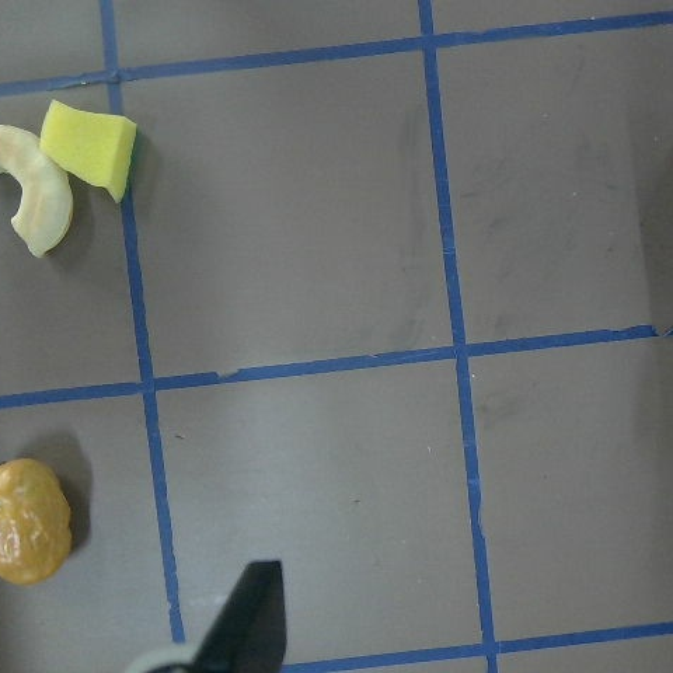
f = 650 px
The potato at (x=21, y=523) within 10 in of the fingers' ends?
no
